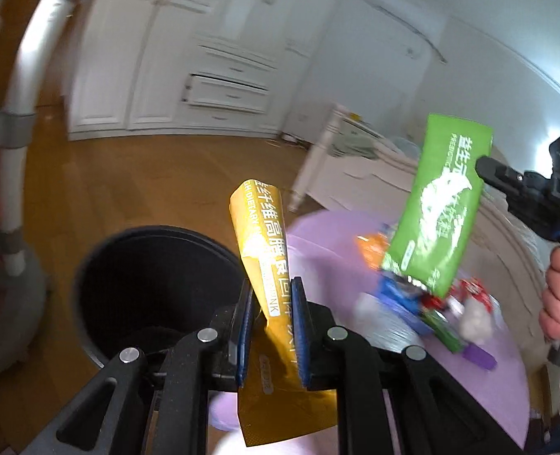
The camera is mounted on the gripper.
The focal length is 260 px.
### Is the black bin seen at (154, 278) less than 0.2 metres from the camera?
no

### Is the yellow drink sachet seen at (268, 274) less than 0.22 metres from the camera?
yes

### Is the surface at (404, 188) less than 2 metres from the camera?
yes

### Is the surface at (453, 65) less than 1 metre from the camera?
no

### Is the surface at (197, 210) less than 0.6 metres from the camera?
no

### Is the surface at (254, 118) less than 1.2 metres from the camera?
no

